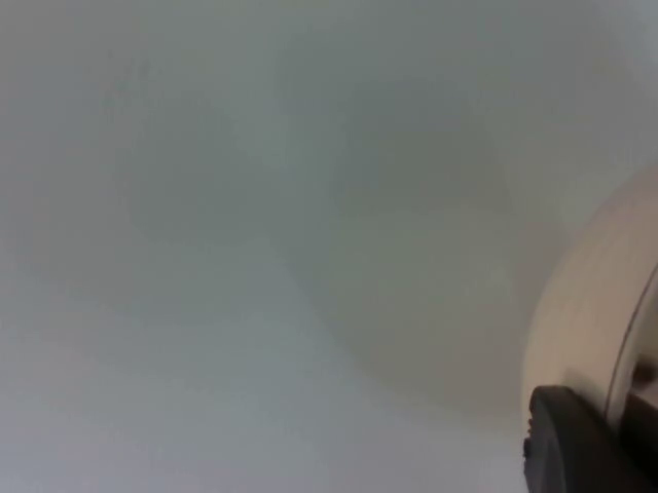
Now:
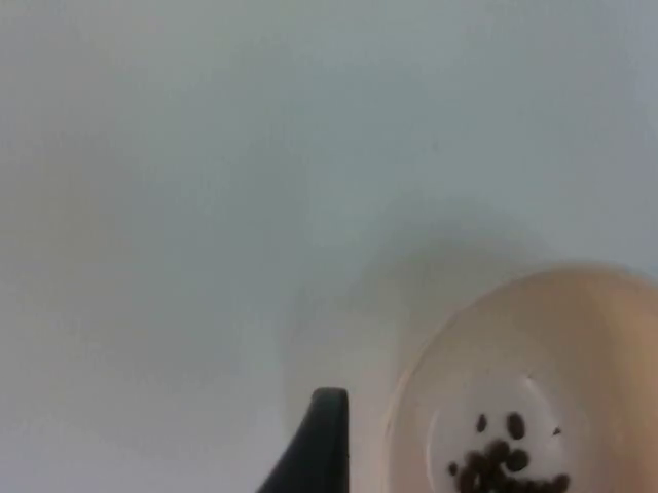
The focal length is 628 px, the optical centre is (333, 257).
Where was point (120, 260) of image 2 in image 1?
out of view
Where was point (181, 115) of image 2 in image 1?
out of view
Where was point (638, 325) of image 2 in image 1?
out of view
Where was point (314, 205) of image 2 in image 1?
out of view
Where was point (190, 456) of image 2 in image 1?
out of view
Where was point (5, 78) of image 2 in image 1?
out of view
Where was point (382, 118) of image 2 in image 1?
out of view
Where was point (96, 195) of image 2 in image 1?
out of view
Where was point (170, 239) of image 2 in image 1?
out of view
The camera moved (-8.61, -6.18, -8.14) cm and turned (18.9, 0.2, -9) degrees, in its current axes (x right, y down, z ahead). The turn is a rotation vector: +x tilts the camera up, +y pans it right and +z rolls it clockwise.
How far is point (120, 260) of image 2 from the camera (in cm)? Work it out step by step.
In image 1: out of view, so can't triangulate
Depth by eye ≈ 25.5 cm
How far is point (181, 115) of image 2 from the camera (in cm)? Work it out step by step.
In image 1: out of view, so can't triangulate
Depth by eye ≈ 26.6 cm
